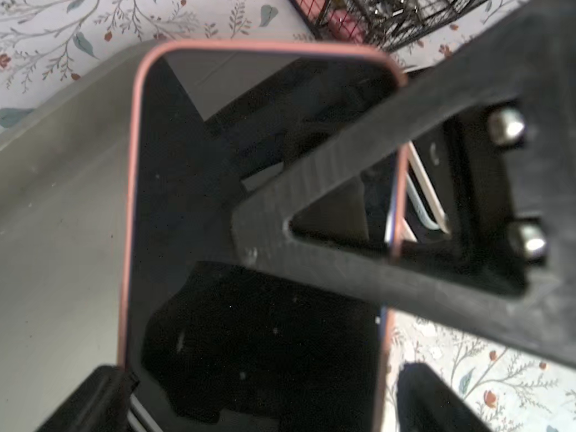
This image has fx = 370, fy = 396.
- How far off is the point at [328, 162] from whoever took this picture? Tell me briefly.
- 8.7 cm from the camera.
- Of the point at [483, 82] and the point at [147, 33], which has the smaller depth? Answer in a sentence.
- The point at [483, 82] is closer to the camera.
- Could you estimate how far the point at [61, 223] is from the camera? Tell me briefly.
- 27.4 cm.
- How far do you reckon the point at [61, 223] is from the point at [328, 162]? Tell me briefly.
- Around 26.2 cm.
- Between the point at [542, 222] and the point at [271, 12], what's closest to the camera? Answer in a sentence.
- The nearer one is the point at [542, 222].
